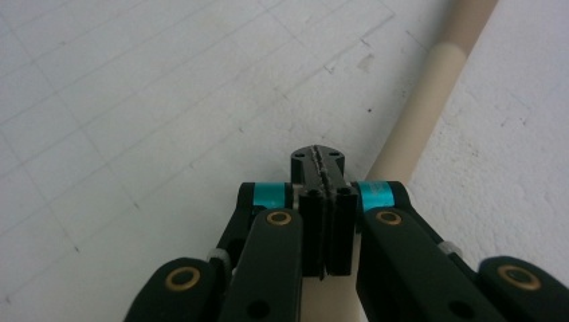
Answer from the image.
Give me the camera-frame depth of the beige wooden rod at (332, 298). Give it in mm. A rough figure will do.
95
